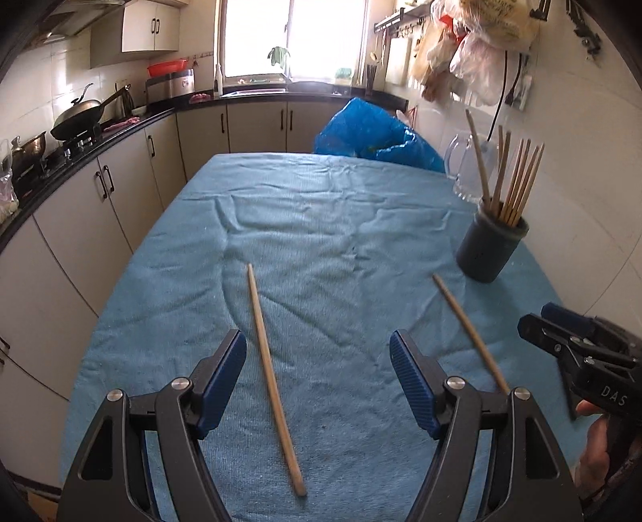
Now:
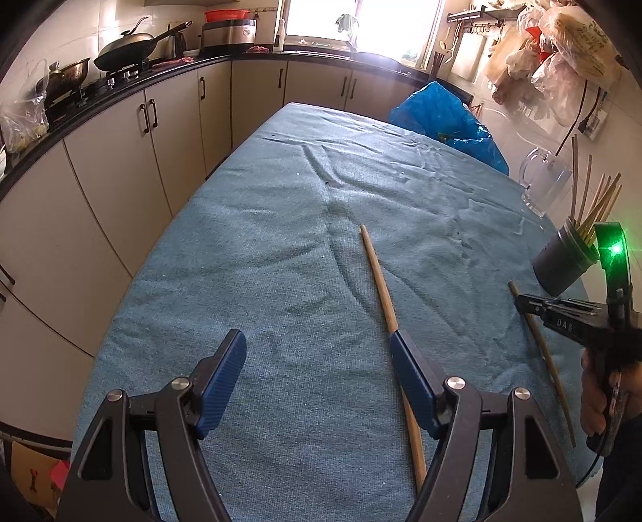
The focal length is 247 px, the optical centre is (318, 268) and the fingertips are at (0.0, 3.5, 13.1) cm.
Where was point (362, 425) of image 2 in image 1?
[240, 426]
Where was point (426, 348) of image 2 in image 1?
[303, 361]
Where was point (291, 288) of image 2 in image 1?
[189, 325]
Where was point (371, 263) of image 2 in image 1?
[252, 295]
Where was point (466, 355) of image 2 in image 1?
[349, 363]
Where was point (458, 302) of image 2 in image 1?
[342, 315]
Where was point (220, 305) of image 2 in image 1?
[143, 342]
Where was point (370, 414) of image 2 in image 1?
[247, 417]
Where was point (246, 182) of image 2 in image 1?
[165, 244]
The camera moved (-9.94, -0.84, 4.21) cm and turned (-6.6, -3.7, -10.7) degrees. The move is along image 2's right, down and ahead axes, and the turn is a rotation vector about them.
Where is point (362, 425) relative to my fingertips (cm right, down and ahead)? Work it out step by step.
Same point in image 1: (240, 426)
Lens distortion: too large to triangulate
Estimated depth ~ 13.3 cm
Right of the camera ~ 2.8 cm
Down from the camera ~ 10.0 cm
Offset = (right, down, depth) - fingertips = (2.8, 10.0, 13.3) - (0.0, 3.5, 13.1) = (2.8, 6.5, 0.2) cm
Between the fingers? no
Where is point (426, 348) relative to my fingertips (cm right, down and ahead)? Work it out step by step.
Same point in image 1: (303, 361)
Lens distortion: too large to triangulate
Estimated depth ~ 17.5 cm
Right of the camera ~ 8.5 cm
Down from the camera ~ 6.3 cm
Offset = (right, down, depth) - fingertips = (8.5, 6.3, 17.5) - (0.0, 3.5, 13.1) = (8.5, 2.8, 4.4) cm
Between the fingers? no
